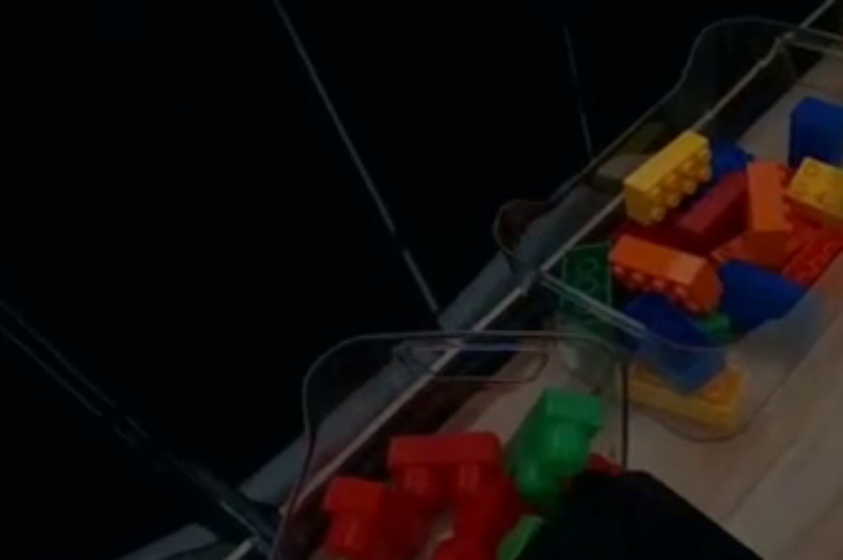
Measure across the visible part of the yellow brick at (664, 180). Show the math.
Physical size: about 7.4 cm
Endpoints: (627, 213), (707, 144)
Size in the image = sqrt((707 - 627)^2 + (213 - 144)^2) = 106 px
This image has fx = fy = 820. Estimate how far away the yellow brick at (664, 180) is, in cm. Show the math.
Depth = focal length * physical size / size in the image = 820 * 7.4 / 106 = 57.2 cm
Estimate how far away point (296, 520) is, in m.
0.474
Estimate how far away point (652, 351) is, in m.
0.480
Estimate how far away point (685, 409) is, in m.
0.484
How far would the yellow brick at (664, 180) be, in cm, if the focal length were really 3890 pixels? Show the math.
Depth = focal length * physical size / size in the image = 3890 * 7.4 / 106 = 271.6 cm
